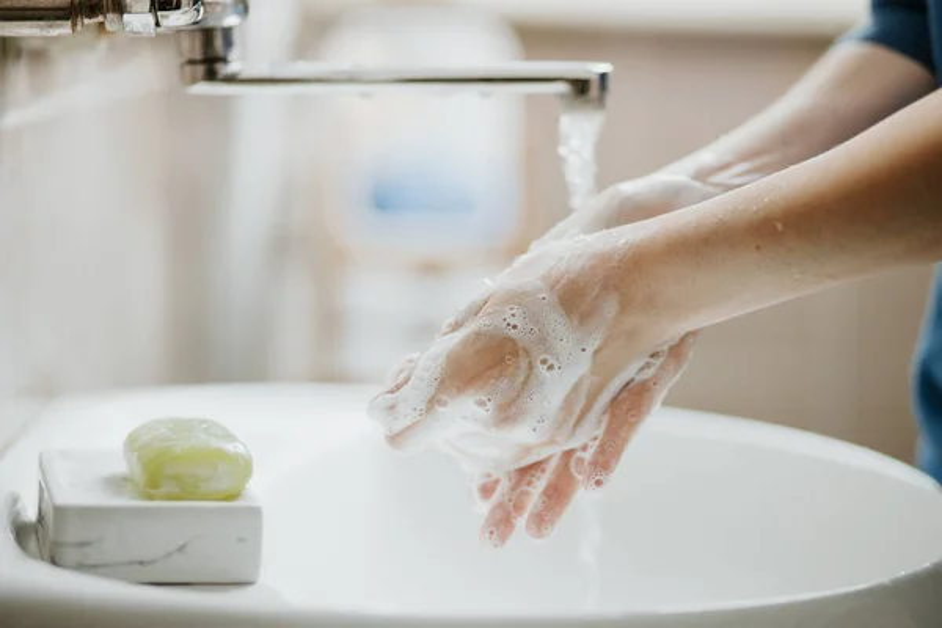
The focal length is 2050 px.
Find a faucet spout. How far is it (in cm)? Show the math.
Location: (335, 79)
Edge pixels: (184, 66), (608, 85)
Span in the image = sqrt((608 - 184)^2 + (85 - 66)^2) = 424 px
Physical span ≈ 19.6 cm
Depth = focal length * physical span / span in the image = 2050 * 19.6 / 424 = 94.8 cm
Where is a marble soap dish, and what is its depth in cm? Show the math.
Location: (142, 526)
Edge pixels: (40, 500), (259, 558)
Span in the image = sqrt((259 - 40)^2 + (558 - 500)^2) = 227 px
Physical span ≈ 8.7 cm
Depth = focal length * physical span / span in the image = 2050 * 8.7 / 227 = 78.6 cm
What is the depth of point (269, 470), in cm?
96.0
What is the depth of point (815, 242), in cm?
79.2
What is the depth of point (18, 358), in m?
0.98
